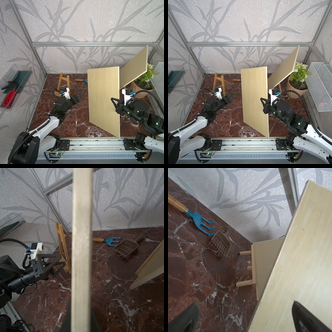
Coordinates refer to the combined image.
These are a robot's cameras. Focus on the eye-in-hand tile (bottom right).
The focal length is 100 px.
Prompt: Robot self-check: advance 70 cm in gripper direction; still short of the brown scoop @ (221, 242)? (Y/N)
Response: N

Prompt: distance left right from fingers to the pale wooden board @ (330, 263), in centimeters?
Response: Around 14.3 cm to the right.

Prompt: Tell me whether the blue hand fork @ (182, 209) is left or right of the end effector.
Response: Looks like left.

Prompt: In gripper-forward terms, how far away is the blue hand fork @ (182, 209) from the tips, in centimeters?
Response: Roughly 26.7 cm ahead of the tips.

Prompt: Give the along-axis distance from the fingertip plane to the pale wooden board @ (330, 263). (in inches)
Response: 2.8 in along the approach axis.

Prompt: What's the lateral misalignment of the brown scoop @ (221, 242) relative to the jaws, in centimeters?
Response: 10.4 cm to the left to line up with the brown scoop @ (221, 242).

